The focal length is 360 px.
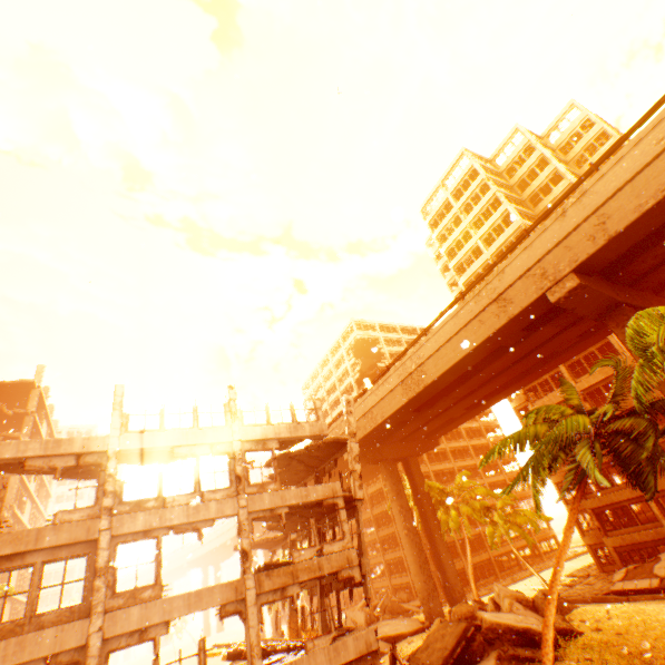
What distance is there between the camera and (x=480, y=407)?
1310 inches

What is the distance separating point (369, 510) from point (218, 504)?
45495 mm

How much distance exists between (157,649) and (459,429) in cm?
5455

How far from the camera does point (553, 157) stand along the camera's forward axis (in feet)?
137

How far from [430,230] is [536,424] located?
42501mm

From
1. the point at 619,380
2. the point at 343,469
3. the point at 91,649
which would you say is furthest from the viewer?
the point at 343,469

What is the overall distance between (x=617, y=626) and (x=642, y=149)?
2271cm

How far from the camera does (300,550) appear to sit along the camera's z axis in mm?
15466

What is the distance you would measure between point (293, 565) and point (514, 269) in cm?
1852

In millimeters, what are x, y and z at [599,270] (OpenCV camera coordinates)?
(13731, -3168, 18028)

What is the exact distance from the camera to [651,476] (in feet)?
36.6

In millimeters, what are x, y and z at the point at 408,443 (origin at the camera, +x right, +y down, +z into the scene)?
(8083, 11846, 37332)

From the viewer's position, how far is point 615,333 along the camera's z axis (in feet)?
61.4

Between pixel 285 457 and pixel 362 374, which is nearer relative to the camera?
pixel 285 457

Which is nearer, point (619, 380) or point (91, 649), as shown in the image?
point (91, 649)

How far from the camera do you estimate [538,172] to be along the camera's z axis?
1691 inches

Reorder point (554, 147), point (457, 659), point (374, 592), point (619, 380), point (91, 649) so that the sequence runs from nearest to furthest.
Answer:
1. point (91, 649)
2. point (619, 380)
3. point (457, 659)
4. point (554, 147)
5. point (374, 592)

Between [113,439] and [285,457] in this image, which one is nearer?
[113,439]

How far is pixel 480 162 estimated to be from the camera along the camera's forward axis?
1846 inches

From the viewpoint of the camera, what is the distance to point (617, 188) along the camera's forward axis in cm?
1566

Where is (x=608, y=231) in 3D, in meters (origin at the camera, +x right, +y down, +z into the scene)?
(12.65, -4.60, 16.09)

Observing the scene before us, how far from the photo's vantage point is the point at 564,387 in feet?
47.9

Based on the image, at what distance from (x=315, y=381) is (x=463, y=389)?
160 ft
